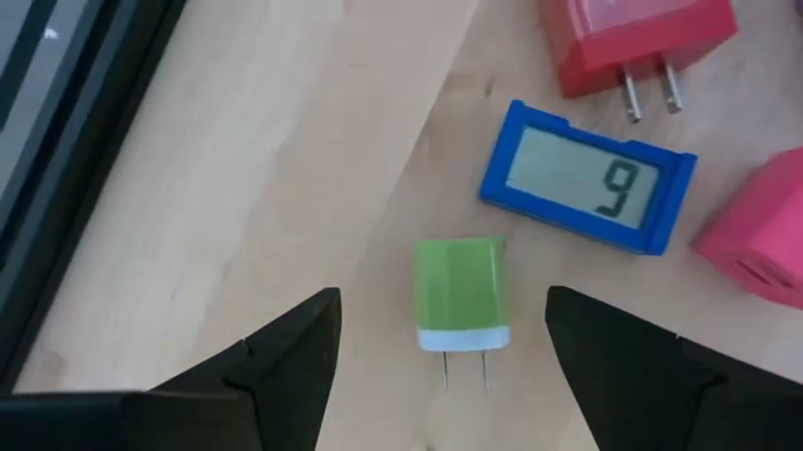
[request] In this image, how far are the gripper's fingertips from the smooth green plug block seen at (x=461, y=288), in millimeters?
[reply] about 20 millimeters
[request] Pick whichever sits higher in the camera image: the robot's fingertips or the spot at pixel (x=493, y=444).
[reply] the robot's fingertips
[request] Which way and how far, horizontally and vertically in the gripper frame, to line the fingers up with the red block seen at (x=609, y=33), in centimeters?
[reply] right: 5.0 centimeters, up: 6.9 centimeters
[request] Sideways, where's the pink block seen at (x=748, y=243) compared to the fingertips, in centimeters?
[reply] right: 8.8 centimeters
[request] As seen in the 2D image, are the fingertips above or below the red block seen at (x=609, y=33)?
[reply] below
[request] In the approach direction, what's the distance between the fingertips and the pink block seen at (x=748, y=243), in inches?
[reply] about 0.4 inches
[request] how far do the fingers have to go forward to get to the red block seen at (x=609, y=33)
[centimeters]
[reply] about 3.5 centimeters
